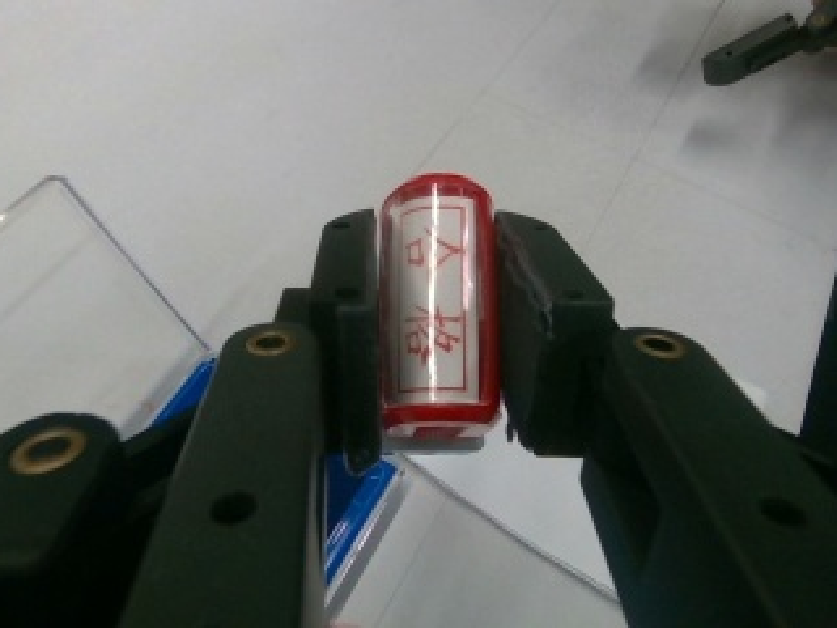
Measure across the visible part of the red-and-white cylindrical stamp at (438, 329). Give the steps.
Physical size ≈ 5.1 cm
Edge pixels: (436, 173), (441, 445)
Size in the image = √((441 - 436)² + (445 - 173)²) = 272 px
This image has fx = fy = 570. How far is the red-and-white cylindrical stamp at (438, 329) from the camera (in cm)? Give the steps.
Distance = focal length · physical size / size in the image = 570 · 5.1 / 272 = 10.7 cm
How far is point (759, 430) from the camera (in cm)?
6.3
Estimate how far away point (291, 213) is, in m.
0.270
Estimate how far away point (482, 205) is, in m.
0.109
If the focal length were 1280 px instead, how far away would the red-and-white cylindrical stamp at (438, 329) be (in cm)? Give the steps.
Distance = focal length · physical size / size in the image = 1280 · 5.1 / 272 = 24.0 cm
